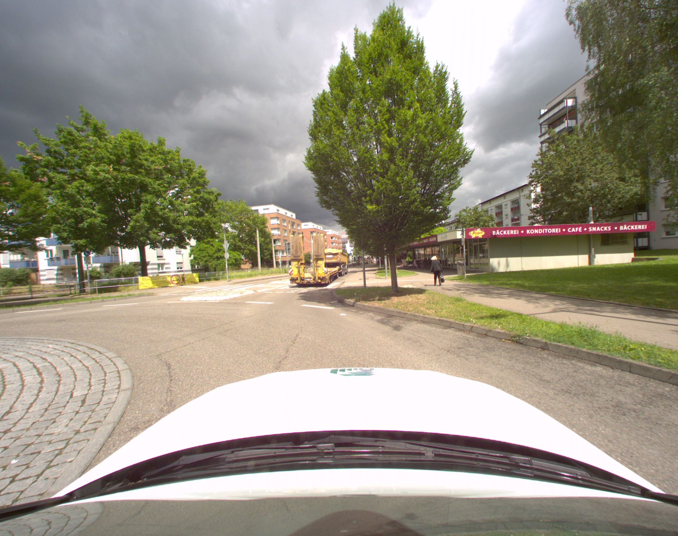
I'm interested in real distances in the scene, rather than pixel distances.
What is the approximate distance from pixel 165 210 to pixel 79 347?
19120 mm

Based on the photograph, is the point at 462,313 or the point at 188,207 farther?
the point at 188,207

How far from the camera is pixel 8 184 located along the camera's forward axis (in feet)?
42.7

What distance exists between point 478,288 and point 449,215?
381 cm

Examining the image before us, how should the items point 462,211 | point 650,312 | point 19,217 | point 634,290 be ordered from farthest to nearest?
point 462,211 > point 19,217 > point 634,290 > point 650,312

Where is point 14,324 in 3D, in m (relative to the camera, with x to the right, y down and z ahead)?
(-10.54, 1.83, 9.28)

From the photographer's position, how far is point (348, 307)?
985 centimetres

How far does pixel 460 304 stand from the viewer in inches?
317

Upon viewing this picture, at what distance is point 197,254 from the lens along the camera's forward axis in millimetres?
43788

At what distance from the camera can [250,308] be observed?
10.7 metres

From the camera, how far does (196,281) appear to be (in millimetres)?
24833

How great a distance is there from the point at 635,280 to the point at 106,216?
29.3m

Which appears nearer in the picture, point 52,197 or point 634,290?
point 634,290

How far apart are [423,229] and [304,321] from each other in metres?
5.82

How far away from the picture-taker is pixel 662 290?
23.5 feet

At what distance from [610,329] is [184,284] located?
85.8ft

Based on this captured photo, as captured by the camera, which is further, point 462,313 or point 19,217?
point 19,217

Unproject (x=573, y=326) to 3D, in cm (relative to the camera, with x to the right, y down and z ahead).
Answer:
(409, 100, 459)

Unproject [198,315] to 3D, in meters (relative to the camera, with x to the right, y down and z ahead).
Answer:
(-4.88, 1.62, 9.71)

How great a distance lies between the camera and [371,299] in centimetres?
1007

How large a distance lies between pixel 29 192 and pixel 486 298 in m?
20.6

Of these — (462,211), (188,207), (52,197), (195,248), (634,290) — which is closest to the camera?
(634,290)

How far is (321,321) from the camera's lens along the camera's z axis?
25.5ft
